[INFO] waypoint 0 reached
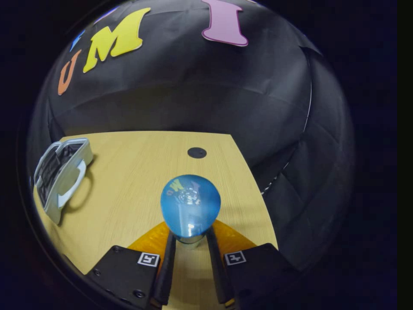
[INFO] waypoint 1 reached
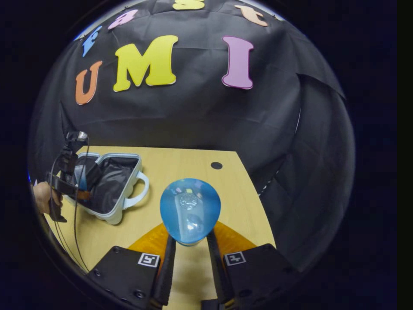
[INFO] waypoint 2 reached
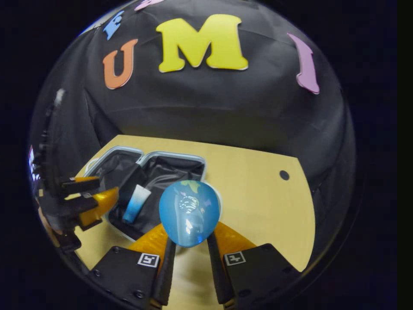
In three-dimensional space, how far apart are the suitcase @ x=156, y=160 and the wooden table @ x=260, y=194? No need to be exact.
approx. 40 centimetres
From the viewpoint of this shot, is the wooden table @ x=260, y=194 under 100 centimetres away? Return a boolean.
true
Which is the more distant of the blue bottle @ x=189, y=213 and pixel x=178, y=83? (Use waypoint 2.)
pixel x=178, y=83
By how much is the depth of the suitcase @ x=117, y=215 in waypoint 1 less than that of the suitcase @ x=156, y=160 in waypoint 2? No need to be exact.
19 centimetres
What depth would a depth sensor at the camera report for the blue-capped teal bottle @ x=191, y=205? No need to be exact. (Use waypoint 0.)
approx. 8 centimetres
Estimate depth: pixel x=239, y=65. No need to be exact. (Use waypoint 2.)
approx. 38 centimetres
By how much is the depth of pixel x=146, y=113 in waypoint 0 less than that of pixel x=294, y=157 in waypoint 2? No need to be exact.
12 centimetres
